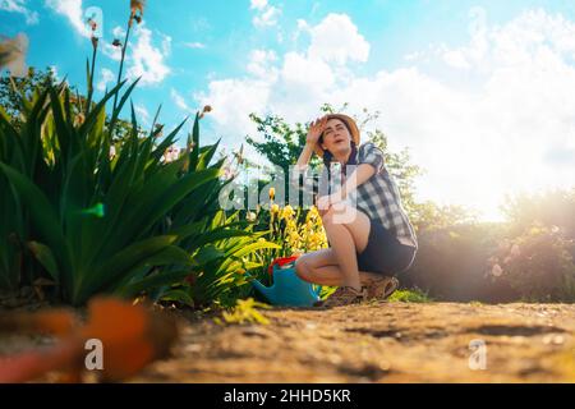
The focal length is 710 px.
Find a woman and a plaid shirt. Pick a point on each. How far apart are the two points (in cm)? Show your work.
Woman: pixel (369, 221), depth ~ 344.1 cm
Plaid shirt: pixel (377, 194), depth ~ 347.9 cm
Gap in the image plane ~ 13.7 cm
Depth gap = 347.9 - 344.1 = 3.8 cm
Straight-line distance = sqrt(gap in the image plane**2 + depth gap**2) = sqrt(13.7**2 + 3.8**2) = 14.2 cm
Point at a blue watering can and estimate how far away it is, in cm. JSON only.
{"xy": [288, 289], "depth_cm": 364.2}
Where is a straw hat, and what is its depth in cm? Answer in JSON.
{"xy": [349, 125], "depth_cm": 373.8}
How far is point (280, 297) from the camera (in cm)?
364.4
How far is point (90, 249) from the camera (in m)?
2.303
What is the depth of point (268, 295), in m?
3.628
